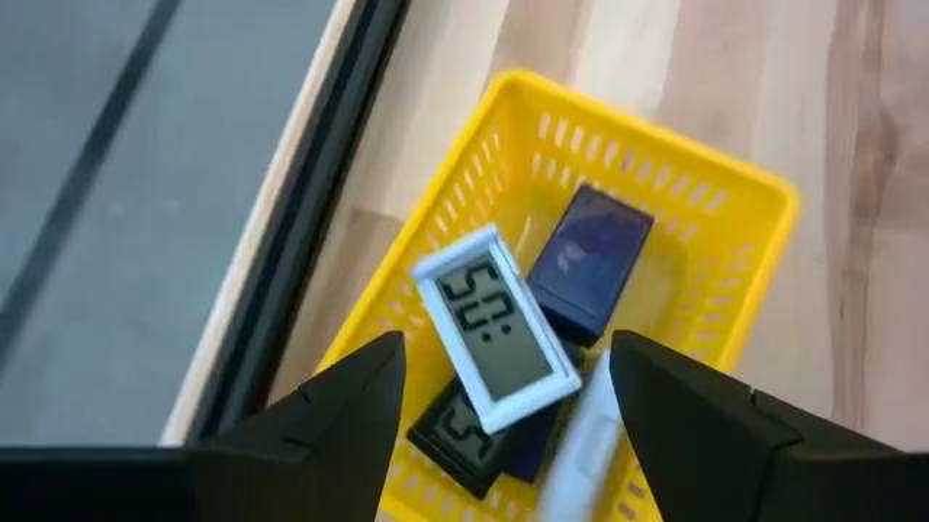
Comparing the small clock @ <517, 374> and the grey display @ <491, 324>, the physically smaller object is the grey display.
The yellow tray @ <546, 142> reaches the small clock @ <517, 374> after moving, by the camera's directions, 1.6 centimeters to the left, 8.4 centimeters down and 4.3 centimeters back.
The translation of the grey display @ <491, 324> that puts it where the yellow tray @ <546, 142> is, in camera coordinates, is 2.4 centimeters to the right, 6.9 centimeters up and 3.7 centimeters forward.
